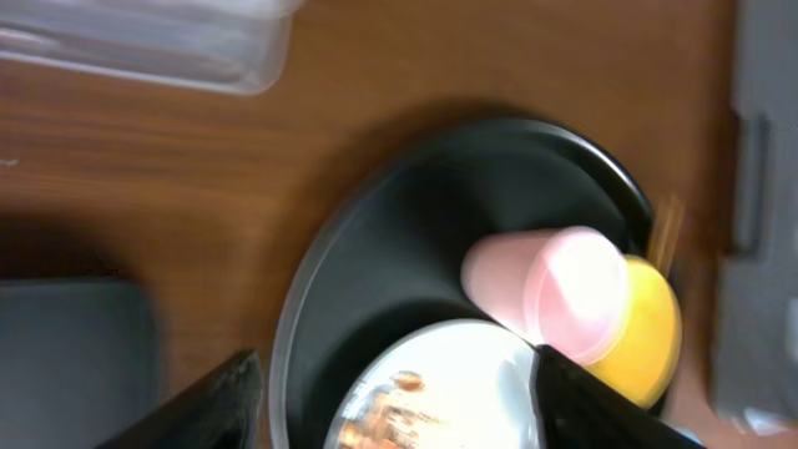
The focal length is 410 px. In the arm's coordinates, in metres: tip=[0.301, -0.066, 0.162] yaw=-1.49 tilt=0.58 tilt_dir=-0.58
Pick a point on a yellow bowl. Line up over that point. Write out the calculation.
Yellow bowl: pixel (639, 363)
Where the gripper would land: (298, 279)
Error right in the picture ≈ 0.268 m
Error up in the picture ≈ -0.080 m
Picture right, in the arm's axes = (cos(yaw), sin(yaw)) = (cos(-1.49), sin(-1.49)) = (0.081, -0.997)
Picture up, in the arm's axes = (-sin(yaw), cos(yaw)) = (0.997, 0.081)
Move = error right * picture right + error up * picture up = 0.268 * (0.081, -0.997) + (-0.080) * (0.997, 0.081) = (-0.058, -0.274) m
Target = tip + move = (0.301, -0.066) + (-0.058, -0.274) = (0.243, -0.340) m
Distance to move = sqrt((-0.058)^2 + (-0.274)^2) = 0.280 m
Lined up to begin with (within 0.02 m)? 0.280 >= 0.02, so no
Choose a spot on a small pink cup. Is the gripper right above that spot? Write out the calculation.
Small pink cup: pixel (566, 276)
Where the gripper would land: (298, 279)
Error right in the picture ≈ 0.168 m
Error up in the picture ≈ -0.001 m
Picture right, in the arm's axes = (cos(yaw), sin(yaw)) = (cos(-1.49), sin(-1.49)) = (0.081, -0.997)
Picture up, in the arm's axes = (-sin(yaw), cos(yaw)) = (0.997, 0.081)
Move = error right * picture right + error up * picture up = 0.168 * (0.081, -0.997) + (-0.001) * (0.997, 0.081) = (0.013, -0.168) m
Target = tip + move = (0.301, -0.066) + (0.013, -0.168) = (0.314, -0.234) m
Distance to move = sqrt(0.013^2 + (-0.168)^2) = 0.169 m
Lined up (within 0.02 m)? 0.169 >= 0.02, so no
